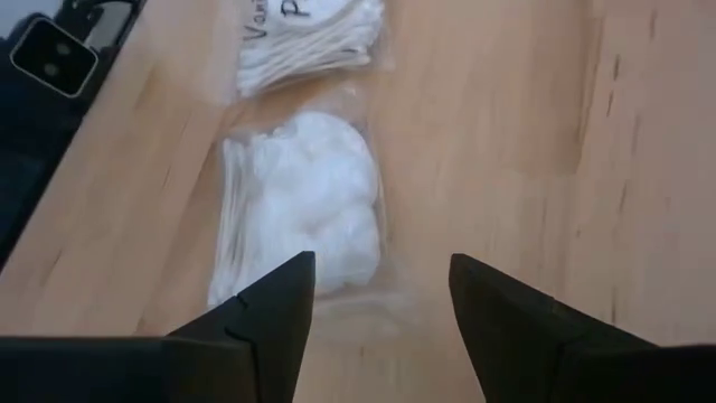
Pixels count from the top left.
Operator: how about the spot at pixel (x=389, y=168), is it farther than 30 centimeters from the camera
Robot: no
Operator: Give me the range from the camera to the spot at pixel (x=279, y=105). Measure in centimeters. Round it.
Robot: approximately 20 centimeters
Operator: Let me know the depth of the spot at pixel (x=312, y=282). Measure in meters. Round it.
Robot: approximately 0.10 meters
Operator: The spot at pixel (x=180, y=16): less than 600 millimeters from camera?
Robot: yes
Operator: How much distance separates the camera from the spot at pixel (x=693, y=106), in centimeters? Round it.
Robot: approximately 12 centimeters
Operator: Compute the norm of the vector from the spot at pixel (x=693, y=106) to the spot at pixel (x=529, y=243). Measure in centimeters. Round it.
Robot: approximately 7 centimeters
